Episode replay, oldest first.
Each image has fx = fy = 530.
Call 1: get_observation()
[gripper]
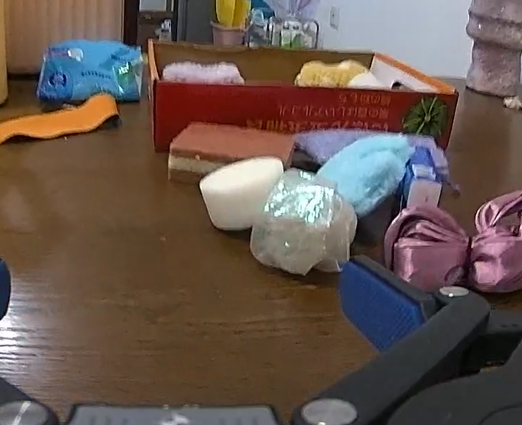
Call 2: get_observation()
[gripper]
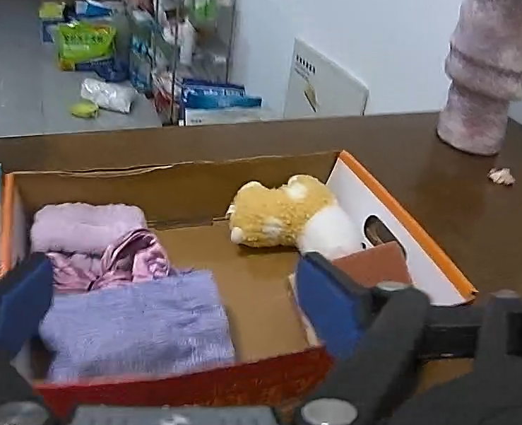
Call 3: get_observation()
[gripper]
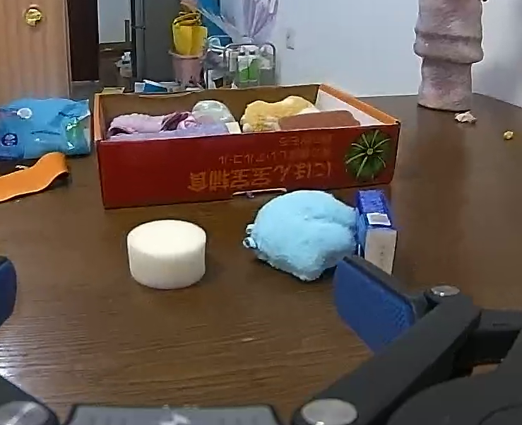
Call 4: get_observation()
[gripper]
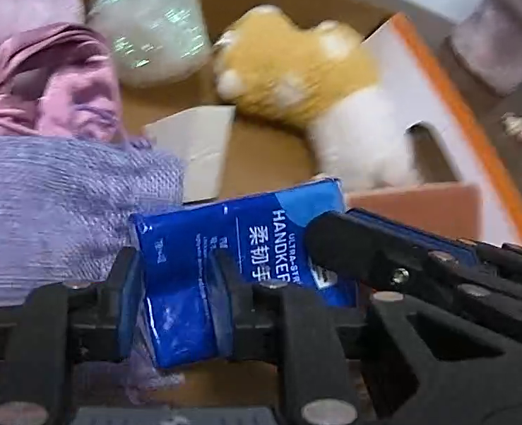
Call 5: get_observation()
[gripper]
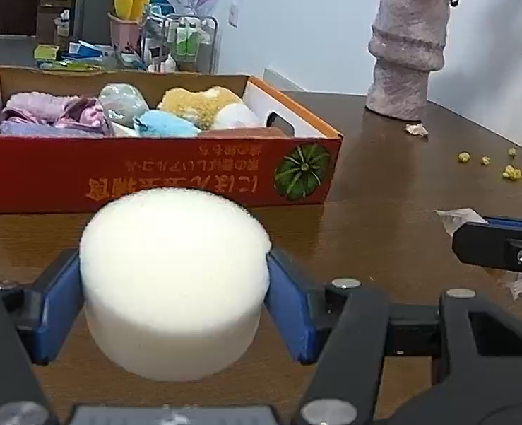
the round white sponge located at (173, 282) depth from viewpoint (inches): 4.8
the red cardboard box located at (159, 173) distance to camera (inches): 16.8
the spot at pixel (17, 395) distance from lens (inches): 2.5
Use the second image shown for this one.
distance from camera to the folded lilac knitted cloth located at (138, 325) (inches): 13.3
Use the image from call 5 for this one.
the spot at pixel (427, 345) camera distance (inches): 4.0
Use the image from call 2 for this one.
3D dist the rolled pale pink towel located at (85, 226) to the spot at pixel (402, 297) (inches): 14.0
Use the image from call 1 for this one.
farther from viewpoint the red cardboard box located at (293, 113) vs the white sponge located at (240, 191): red cardboard box
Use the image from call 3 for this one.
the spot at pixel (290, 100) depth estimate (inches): 27.7
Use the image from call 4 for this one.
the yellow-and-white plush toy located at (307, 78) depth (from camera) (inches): 10.8
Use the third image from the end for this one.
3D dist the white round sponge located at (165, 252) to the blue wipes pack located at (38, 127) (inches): 13.6
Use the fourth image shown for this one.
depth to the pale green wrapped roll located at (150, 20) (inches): 8.7
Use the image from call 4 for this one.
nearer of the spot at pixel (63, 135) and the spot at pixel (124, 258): spot at pixel (124, 258)
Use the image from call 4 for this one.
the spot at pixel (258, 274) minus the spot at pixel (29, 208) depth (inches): 1.0
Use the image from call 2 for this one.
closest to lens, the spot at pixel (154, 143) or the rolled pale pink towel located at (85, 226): rolled pale pink towel located at (85, 226)
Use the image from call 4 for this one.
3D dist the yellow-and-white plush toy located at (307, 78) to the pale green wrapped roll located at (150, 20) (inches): 3.6
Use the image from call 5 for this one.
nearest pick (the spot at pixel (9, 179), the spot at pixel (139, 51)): spot at pixel (9, 179)
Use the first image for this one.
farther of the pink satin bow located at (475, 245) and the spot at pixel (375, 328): pink satin bow located at (475, 245)
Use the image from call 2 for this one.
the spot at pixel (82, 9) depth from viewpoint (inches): 104.5
